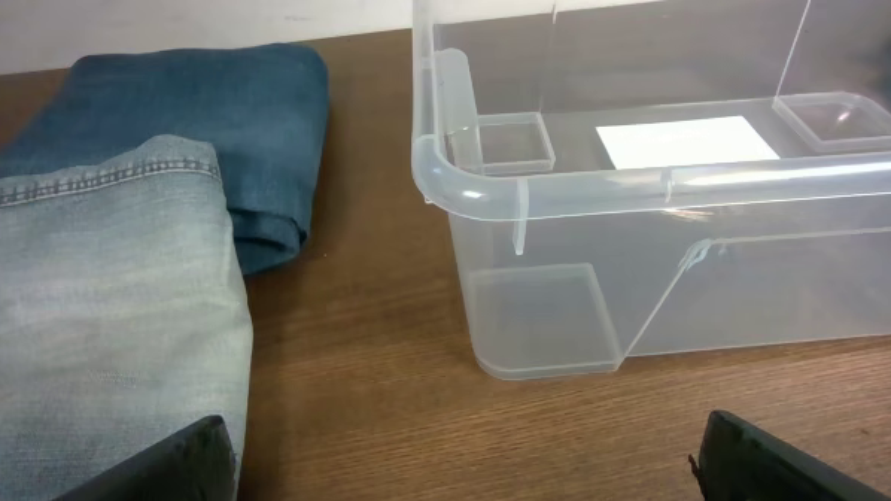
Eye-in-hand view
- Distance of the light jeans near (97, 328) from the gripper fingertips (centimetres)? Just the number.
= 22.2
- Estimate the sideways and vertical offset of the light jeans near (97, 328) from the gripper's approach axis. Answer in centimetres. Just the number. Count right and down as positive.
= -17.8, 5.4
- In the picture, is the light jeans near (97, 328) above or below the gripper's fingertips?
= above
